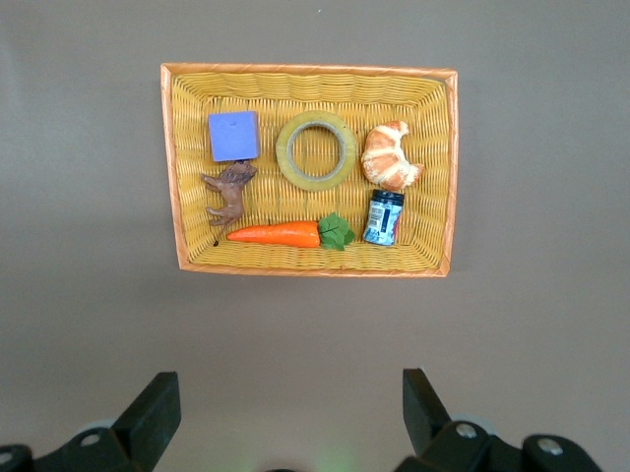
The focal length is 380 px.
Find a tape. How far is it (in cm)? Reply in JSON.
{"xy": [283, 152], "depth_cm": 55.1}
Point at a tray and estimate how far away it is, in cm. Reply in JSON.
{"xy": [310, 71], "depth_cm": 49.1}
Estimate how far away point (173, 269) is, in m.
0.604
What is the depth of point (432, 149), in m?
0.546
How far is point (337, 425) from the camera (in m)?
0.652
